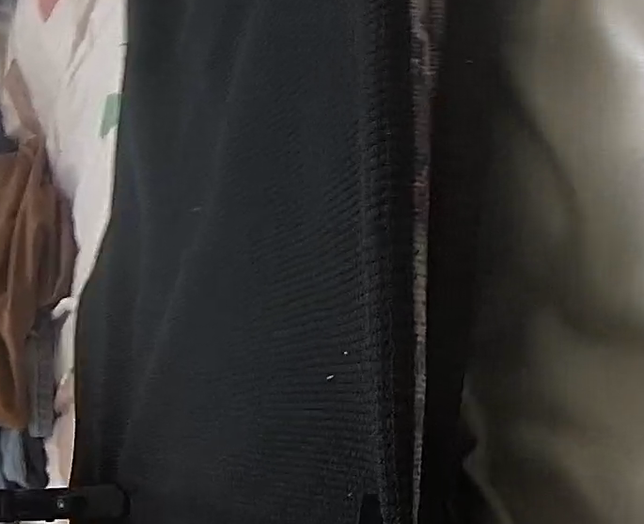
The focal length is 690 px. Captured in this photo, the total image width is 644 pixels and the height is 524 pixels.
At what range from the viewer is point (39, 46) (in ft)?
2.300

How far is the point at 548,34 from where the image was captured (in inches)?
5.30

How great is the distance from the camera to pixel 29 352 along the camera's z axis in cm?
65.4

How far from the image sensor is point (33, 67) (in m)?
0.733

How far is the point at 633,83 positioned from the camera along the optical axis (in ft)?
0.381

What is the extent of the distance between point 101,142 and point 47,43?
0.747 ft

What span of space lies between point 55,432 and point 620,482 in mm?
668

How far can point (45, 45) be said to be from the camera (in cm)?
69.1

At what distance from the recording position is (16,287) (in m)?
0.625

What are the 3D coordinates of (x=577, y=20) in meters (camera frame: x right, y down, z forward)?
(0.049, -0.050, 0.128)

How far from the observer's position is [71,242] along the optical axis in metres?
0.627

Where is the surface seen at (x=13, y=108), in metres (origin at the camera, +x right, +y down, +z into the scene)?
(-0.395, -0.202, 0.819)

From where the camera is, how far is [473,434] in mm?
146

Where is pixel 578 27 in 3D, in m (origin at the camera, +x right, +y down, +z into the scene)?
(0.050, -0.048, 0.128)
